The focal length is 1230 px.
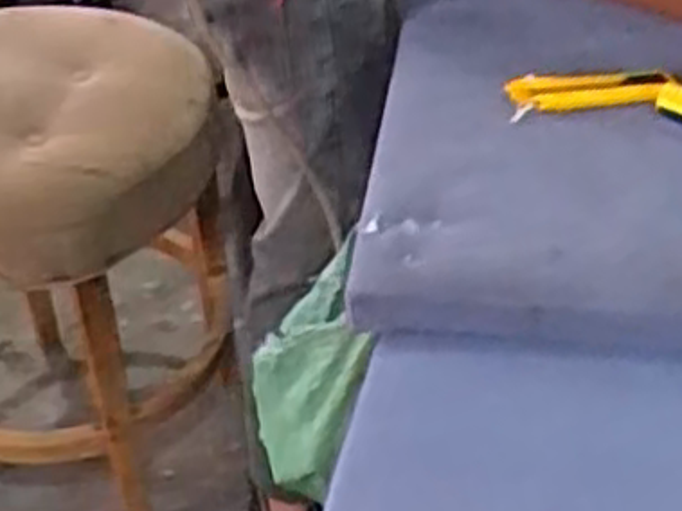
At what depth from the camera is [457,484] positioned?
2.479 ft

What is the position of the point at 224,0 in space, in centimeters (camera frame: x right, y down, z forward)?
(-10.4, -22.8, 109.5)

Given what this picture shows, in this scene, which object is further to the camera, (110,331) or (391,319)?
(110,331)

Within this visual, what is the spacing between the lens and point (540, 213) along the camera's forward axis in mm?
863

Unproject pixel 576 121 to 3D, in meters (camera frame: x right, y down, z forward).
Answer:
(0.181, -0.103, 0.937)

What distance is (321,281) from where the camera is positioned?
1.187m

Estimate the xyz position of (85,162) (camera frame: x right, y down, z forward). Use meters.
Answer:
(-0.274, -0.100, 1.324)

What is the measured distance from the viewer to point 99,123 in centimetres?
136.7

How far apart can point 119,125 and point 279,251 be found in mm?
239

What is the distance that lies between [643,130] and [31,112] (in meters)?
0.766

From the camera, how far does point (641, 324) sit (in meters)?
0.798

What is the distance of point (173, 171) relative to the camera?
4.399ft

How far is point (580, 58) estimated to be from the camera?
1.025 metres

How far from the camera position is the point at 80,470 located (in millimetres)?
1693

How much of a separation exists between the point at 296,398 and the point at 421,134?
28.7 cm

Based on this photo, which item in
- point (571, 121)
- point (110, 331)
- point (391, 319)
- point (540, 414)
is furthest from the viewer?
point (110, 331)

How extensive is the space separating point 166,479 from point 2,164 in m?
0.565

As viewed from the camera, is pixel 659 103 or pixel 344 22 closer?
pixel 659 103

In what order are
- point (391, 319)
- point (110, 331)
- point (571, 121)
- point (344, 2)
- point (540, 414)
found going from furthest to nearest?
point (110, 331) > point (344, 2) > point (571, 121) > point (391, 319) > point (540, 414)

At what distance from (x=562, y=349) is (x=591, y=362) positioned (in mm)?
22

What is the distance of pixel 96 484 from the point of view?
166.5 centimetres

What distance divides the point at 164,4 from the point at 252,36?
4.539ft

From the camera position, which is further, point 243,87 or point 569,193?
point 243,87
